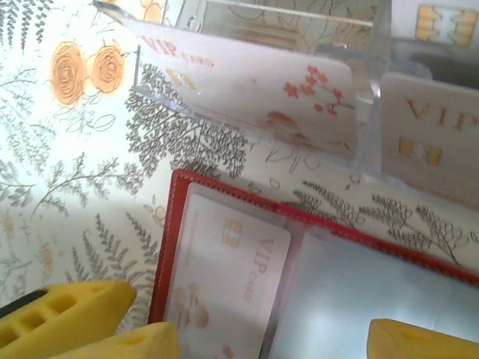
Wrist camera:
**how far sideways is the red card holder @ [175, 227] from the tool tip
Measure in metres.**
0.049 meters left.

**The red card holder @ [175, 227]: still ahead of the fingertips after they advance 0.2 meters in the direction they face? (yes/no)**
No.

